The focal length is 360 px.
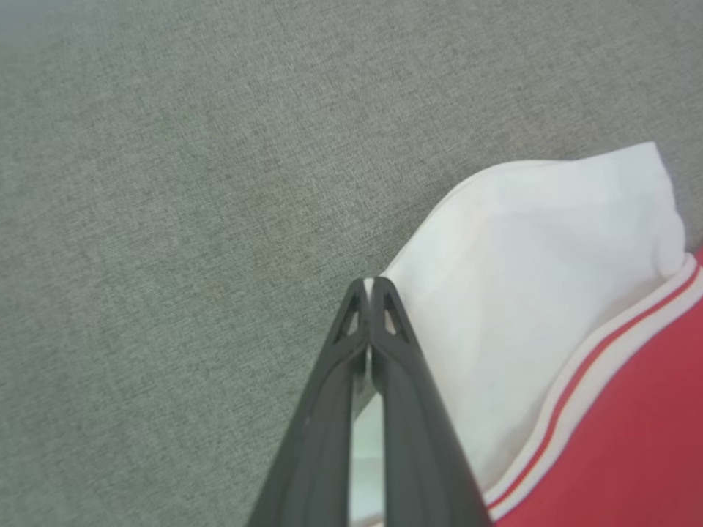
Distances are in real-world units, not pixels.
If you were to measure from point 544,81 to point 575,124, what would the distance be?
0.080 ft

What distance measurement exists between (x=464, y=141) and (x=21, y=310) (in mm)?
179

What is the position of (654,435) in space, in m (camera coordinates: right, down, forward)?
(0.124, 0.070, 0.132)

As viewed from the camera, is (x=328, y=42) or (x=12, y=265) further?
(x=328, y=42)

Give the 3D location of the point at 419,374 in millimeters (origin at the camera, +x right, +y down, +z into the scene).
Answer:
(14, 23, 72)

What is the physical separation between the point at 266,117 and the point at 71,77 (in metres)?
0.078

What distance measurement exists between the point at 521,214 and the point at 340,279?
3.10 inches

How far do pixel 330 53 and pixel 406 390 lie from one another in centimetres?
14.1

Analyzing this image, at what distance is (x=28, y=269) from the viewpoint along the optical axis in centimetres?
12.6

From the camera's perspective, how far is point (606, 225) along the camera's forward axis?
145mm

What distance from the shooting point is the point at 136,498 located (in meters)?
0.118

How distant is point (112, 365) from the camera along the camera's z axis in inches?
4.84

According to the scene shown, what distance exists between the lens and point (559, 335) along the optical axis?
0.137m

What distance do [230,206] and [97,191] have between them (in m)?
0.049

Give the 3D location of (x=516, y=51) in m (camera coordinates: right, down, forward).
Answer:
(0.075, -0.097, 0.159)

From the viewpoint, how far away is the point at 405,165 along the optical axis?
145 mm

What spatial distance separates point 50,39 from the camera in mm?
143

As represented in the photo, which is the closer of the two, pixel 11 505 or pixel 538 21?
pixel 11 505

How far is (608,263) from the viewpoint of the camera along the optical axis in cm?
14.3

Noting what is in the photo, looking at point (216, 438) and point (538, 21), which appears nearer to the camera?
point (216, 438)

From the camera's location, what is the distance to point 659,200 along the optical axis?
149 mm
